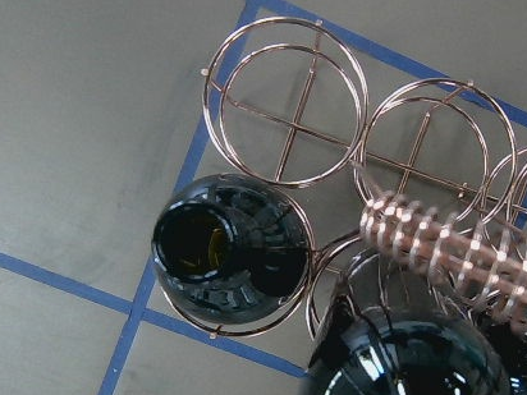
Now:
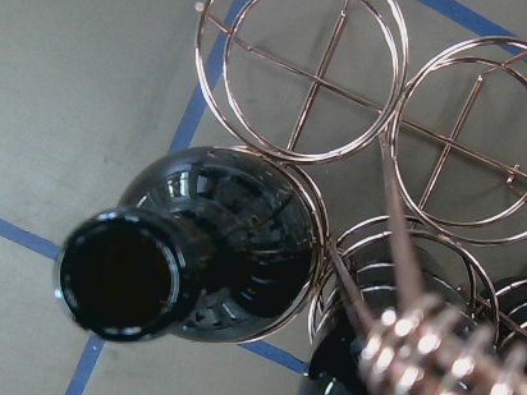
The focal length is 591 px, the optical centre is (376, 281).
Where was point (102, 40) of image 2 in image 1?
[112, 106]
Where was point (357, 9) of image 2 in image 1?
[323, 67]
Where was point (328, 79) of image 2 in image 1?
[303, 124]
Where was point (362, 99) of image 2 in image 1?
[332, 138]
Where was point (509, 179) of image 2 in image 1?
[460, 195]
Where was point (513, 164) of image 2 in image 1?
[462, 182]
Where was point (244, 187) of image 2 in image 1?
[252, 201]
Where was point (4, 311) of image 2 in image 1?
[33, 344]
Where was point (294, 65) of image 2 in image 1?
[274, 115]
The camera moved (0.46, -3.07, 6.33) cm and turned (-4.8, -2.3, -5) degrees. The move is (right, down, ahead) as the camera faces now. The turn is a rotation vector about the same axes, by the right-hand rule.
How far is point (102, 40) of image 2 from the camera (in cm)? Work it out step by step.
In image 1: (112, 106)
Lens distortion: small
Without the rotation = (112, 106) rotated by (4.8, 2.3, 5) degrees = (151, 32)
Shift in x = 151 - 102 = 49 px
Pixels from centre = 151 - 376 = -225 px
Depth = (focal length * move right - pixels from centre * move ahead) / shift = (591 * 0.46 - (-225) * 6.33) / 49 = (271.86 - (-1424.25)) / 49 = 1696.11 / 49 = 34.6 cm
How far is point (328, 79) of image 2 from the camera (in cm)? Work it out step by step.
In image 1: (303, 124)
Lens distortion: small
Without the rotation = (303, 124) rotated by (4.8, 2.3, 5) degrees = (342, 65)
Shift in x = 342 - 328 = 14 px
Pixels from centre = 342 - 376 = -34 px
Depth = (focal length * move right - pixels from centre * move ahead) / shift = (591 * 0.46 - (-34) * 6.33) / 14 = (271.86 - (-215.22)) / 14 = 487.08 / 14 = 34.8 cm
